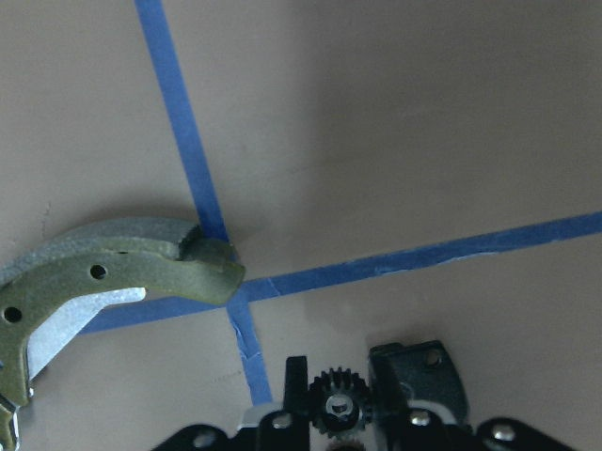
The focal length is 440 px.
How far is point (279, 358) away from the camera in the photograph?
0.672ft

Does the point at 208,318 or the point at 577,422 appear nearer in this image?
the point at 208,318

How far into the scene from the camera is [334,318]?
200mm

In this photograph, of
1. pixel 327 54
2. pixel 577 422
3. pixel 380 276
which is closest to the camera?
pixel 327 54

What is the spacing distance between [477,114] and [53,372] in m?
0.222

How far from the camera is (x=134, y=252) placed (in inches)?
6.33

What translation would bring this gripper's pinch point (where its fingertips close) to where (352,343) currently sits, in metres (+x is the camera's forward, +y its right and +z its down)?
(0.043, 0.010, -0.003)

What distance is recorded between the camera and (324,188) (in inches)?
7.28

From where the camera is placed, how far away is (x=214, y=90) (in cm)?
17.4

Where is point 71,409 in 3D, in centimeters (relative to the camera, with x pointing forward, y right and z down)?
(20.8, -11.2, 8.8)

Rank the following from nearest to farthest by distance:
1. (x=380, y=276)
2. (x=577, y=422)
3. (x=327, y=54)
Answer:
(x=327, y=54) < (x=380, y=276) < (x=577, y=422)

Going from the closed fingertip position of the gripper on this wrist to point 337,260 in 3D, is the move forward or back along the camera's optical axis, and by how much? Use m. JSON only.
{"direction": "forward", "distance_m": 0.033}

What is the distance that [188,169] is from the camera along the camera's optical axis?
0.181m

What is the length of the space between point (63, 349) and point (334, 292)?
0.418 ft

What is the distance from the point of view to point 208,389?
0.208 metres

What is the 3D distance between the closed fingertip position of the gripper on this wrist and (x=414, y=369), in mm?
51

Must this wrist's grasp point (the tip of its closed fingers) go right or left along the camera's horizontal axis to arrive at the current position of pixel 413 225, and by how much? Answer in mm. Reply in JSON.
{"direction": "right", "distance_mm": 35}

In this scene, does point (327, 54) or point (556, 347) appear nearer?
point (327, 54)

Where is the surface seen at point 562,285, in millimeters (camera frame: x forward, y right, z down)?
(199, 118, 28)

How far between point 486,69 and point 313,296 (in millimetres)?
120

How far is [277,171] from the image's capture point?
183 mm

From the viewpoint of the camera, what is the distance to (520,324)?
20.4cm

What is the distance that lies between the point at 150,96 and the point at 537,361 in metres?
0.212

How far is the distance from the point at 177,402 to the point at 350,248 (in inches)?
4.41

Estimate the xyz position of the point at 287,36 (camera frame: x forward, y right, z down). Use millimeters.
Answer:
(170, -7, -74)

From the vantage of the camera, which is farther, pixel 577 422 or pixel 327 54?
pixel 577 422

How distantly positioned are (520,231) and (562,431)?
0.369 ft
